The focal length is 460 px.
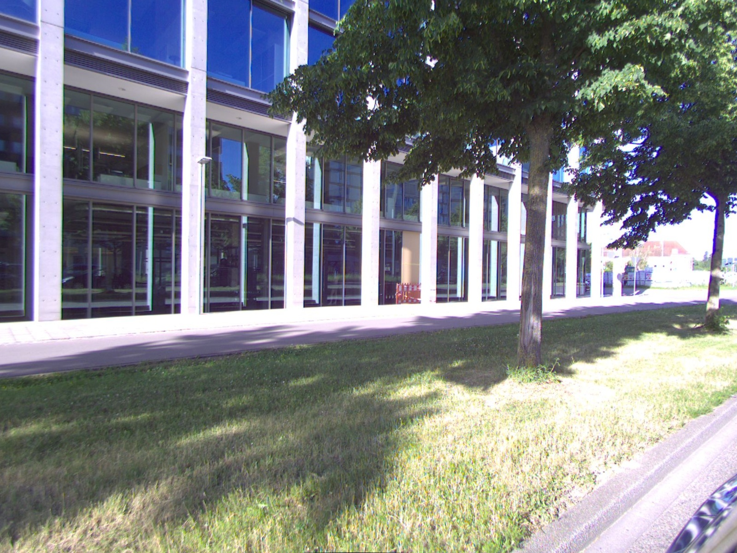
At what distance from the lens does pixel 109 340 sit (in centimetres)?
893

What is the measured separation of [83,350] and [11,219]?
7.07 m

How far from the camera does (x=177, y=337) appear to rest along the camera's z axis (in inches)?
377

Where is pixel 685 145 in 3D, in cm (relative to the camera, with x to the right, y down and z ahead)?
(788, -312, 1158)

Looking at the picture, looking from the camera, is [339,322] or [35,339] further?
[339,322]

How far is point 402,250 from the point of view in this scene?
22748mm

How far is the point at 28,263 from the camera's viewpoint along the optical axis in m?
12.7

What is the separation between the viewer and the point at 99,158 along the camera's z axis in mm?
22811

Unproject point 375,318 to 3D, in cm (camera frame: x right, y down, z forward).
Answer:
(20, 122, 1391)

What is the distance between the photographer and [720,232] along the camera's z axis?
13189mm

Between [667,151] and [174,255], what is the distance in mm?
14689

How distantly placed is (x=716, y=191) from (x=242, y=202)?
15.0 meters

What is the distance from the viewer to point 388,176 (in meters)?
8.84

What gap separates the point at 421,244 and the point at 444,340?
1421cm

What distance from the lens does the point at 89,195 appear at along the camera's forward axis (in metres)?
13.4

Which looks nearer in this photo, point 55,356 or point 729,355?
point 55,356

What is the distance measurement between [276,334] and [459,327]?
511 centimetres

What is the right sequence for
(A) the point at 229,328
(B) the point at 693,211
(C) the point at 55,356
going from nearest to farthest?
(C) the point at 55,356
(A) the point at 229,328
(B) the point at 693,211

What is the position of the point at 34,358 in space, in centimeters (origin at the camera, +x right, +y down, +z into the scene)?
(-537, 127, 722)

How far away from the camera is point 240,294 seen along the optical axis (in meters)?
17.0

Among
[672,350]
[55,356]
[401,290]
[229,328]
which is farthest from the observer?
[401,290]

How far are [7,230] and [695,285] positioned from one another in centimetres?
5741

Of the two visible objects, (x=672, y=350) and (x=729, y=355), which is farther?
(x=672, y=350)
